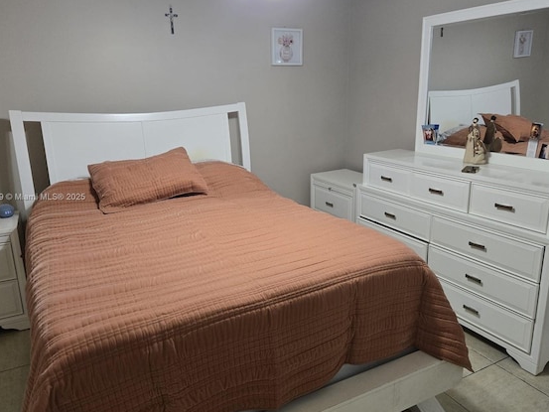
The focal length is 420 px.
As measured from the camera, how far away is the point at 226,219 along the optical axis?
218 cm

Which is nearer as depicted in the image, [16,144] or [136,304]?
[136,304]

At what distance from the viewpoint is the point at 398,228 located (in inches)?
107

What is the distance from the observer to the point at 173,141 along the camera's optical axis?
299 cm

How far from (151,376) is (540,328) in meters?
1.78

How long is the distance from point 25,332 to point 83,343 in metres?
1.72

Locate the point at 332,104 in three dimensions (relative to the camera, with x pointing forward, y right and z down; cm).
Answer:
(370, 51, -89)

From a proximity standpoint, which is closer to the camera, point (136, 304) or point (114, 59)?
point (136, 304)

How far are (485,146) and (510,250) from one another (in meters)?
0.72

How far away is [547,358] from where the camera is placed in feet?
6.87

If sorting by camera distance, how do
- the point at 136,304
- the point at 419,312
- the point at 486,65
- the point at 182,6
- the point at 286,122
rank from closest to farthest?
the point at 136,304, the point at 419,312, the point at 486,65, the point at 182,6, the point at 286,122

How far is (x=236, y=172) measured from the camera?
2934mm

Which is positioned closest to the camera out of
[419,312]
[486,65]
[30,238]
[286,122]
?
[419,312]

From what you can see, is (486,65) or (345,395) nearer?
(345,395)

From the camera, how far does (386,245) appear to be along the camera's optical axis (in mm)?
1760

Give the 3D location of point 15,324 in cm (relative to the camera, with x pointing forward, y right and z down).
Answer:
(251, -153, 70)

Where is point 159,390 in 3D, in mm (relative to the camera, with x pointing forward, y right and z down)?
(1214, -327, 524)

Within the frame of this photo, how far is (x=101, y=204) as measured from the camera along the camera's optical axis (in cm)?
241

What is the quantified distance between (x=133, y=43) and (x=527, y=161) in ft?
8.42

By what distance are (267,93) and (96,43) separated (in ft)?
4.23

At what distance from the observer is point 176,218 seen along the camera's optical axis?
7.20 ft

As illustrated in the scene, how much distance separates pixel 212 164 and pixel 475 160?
1692mm

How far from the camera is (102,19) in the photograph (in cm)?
275
